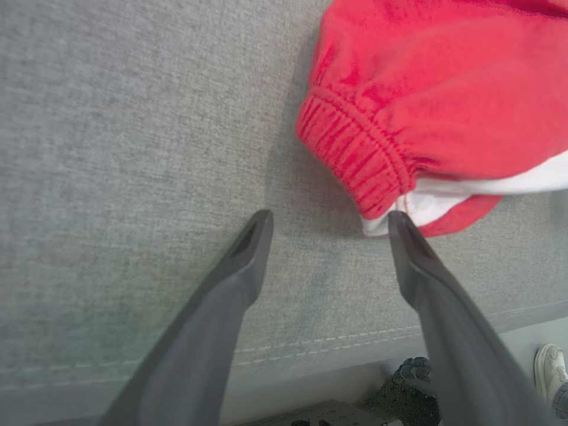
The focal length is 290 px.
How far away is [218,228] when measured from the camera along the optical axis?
0.106m

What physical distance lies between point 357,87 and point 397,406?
531 millimetres

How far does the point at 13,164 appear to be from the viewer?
0.274ft

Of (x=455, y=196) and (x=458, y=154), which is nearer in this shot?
(x=458, y=154)

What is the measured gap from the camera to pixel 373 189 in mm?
83

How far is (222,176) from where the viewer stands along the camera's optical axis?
0.349ft

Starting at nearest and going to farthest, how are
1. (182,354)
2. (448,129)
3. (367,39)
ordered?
(182,354) → (448,129) → (367,39)

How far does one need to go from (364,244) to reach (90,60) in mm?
122

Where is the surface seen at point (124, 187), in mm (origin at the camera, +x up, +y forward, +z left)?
(8, 94, 49)

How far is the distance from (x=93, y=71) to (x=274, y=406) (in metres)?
0.485

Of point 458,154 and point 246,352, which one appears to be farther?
point 246,352

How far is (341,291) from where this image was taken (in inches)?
5.07

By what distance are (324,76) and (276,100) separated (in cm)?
2.9

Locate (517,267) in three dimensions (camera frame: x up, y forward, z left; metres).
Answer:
(-0.042, 0.196, -0.177)

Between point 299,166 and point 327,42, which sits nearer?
point 327,42

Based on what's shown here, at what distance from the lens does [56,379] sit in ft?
0.297

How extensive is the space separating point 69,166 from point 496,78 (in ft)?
0.481

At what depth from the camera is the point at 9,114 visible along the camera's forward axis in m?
0.083

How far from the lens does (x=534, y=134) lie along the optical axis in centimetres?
9.8

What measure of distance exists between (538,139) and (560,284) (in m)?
0.230

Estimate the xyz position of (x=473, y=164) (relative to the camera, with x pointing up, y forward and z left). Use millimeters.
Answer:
(16, 87, -62)

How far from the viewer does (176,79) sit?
3.98 inches

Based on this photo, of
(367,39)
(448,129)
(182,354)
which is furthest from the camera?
(367,39)
